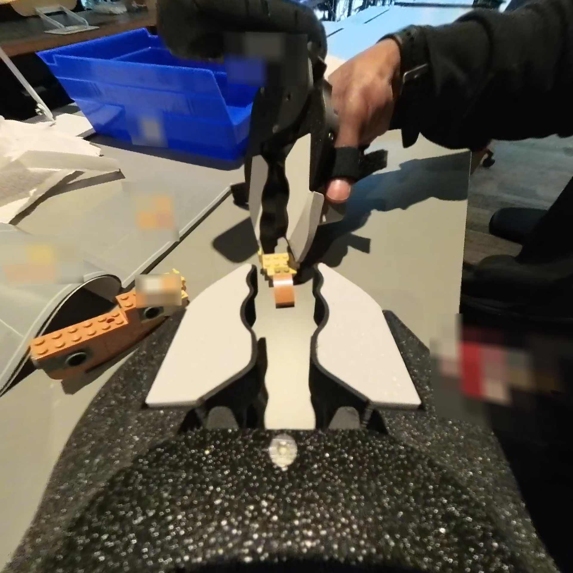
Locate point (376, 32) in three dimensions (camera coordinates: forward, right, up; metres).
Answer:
(1.130, 0.422, 1.193)

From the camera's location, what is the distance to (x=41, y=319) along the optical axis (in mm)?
167

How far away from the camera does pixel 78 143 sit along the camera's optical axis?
0.35 meters

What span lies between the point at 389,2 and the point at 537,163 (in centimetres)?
351.3

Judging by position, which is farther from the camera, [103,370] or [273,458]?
[103,370]

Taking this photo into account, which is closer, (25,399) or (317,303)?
(317,303)

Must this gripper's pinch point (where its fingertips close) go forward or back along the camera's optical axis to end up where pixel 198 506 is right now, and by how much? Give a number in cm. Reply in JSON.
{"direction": "back", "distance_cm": 10.1}

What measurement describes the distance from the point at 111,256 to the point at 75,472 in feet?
0.77

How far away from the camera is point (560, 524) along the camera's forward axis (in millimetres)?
134

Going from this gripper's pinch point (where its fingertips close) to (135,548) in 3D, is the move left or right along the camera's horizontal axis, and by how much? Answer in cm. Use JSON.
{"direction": "left", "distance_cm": 2.3}

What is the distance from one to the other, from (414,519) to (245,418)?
130 millimetres

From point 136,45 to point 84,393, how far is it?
59.0 centimetres

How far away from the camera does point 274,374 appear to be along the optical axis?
0.17 meters

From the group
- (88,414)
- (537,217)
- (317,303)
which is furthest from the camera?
(537,217)

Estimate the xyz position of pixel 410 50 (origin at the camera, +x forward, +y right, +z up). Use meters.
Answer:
(0.213, 0.110, 0.209)

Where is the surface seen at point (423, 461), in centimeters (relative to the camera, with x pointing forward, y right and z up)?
(4.7, 2.7, -3.5)

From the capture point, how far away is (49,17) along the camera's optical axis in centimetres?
128.4

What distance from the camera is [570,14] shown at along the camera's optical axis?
21.0 cm

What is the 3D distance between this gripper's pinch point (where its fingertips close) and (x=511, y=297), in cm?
20.0

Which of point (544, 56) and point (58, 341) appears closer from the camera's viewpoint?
point (58, 341)

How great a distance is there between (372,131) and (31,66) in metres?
1.88

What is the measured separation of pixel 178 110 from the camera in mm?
315

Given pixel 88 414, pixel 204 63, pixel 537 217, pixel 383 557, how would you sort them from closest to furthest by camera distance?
1. pixel 383 557
2. pixel 88 414
3. pixel 537 217
4. pixel 204 63

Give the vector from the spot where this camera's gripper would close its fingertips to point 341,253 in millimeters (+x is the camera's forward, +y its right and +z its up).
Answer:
(96, 56, 22)

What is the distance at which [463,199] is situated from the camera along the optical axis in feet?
0.94

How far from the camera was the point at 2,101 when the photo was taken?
1247 millimetres

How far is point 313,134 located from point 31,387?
0.868 ft
